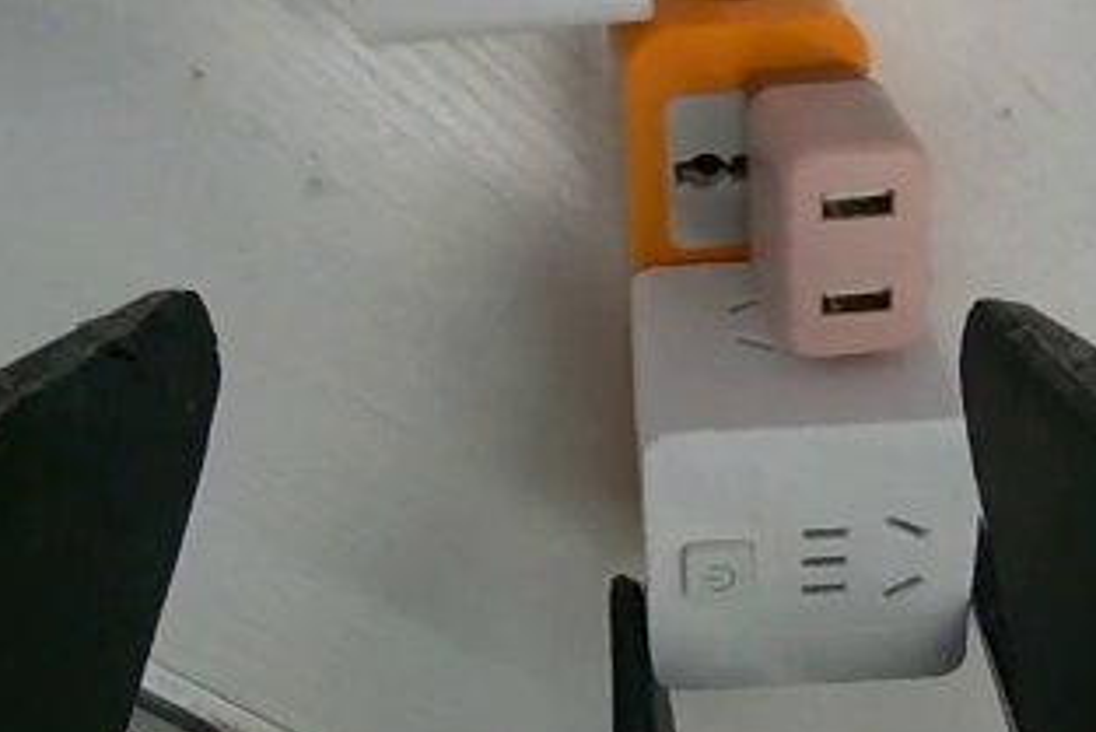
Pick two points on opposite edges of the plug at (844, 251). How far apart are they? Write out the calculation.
True span ≈ 5.0 cm
Opposite edges: (834, 78), (850, 355)
Span in pixels = √((850 − 834)² + (355 − 78)²) = 277 px
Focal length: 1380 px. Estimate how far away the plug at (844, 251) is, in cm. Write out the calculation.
Distance from the camera = focal length × true span / span in pixels = 1380 × 5.0 / 277 = 24.9 cm
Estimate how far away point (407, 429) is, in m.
0.332
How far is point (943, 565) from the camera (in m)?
0.245
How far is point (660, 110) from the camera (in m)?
0.268
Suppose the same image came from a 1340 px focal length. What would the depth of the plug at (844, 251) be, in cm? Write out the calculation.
Distance from the camera = focal length × true span / span in pixels = 1340 × 5.0 / 277 = 24.2 cm
